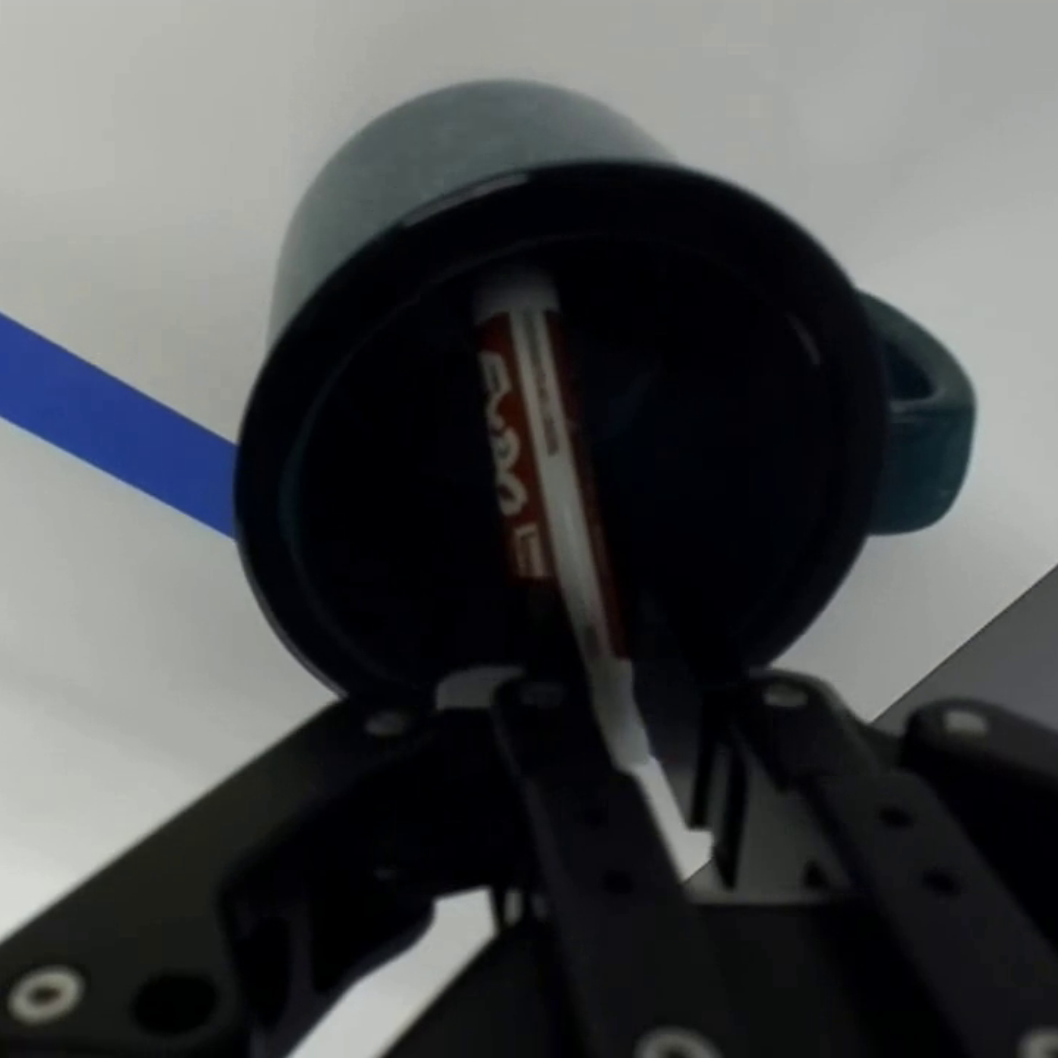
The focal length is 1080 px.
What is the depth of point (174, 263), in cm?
23.4
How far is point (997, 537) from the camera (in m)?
0.282
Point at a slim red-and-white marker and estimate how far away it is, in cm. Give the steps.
Position in the image: (544, 472)
Edge pixels: (506, 531), (597, 513)
Apparent size = sqrt((597 - 506)**2 + (531 - 513)**2) = 93 px
Physical size ~ 1.4 cm
Depth = focal length * physical size / apparent size = 1080 * 1.4 / 93 = 16.3 cm
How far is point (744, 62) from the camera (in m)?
0.218
